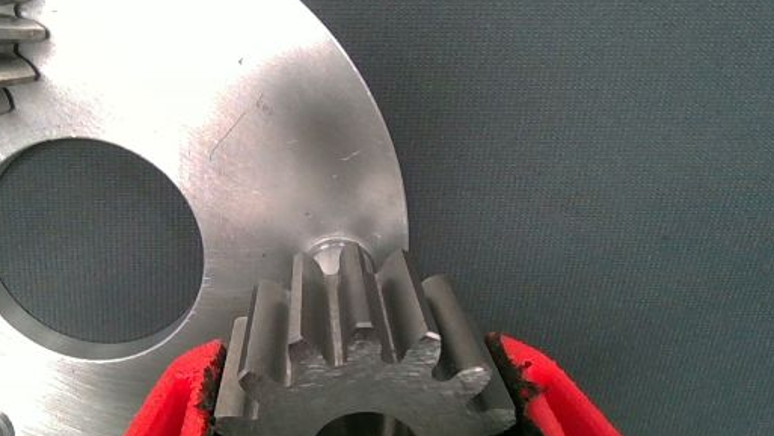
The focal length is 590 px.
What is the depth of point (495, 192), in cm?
12.8
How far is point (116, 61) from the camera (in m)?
0.113
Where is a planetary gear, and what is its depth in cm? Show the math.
Location: (364, 396)
Edges: (222, 384), (506, 427)
Apparent size = √((506 − 222)² + (427 − 384)²) = 287 px
Real size ≈ 3.9 cm
Depth = focal length × real size / apparent size = 590 × 3.9 / 287 = 8.0 cm
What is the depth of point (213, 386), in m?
0.083
